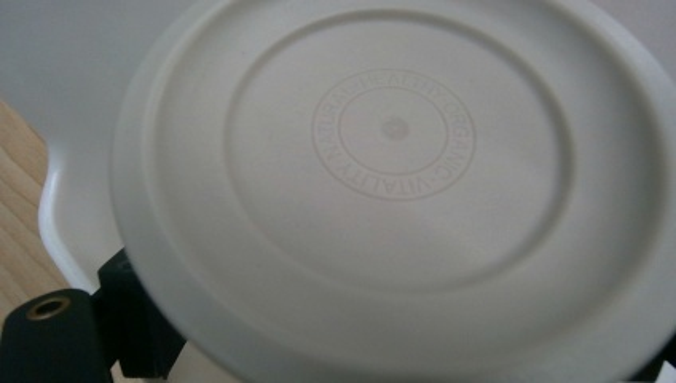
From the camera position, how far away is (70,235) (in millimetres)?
87

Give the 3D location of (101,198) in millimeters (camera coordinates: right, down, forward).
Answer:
(-67, 2, 98)

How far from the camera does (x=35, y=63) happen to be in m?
0.07

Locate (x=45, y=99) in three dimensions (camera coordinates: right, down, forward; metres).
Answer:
(-0.068, -0.021, 0.080)

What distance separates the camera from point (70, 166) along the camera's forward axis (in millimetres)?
90

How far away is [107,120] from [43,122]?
14mm

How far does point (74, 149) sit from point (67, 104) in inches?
0.47

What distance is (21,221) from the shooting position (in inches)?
5.56

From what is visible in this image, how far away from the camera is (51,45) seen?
2.98 inches

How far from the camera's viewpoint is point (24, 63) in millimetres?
73

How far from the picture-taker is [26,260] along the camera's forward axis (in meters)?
0.13

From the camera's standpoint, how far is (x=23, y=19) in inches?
2.77
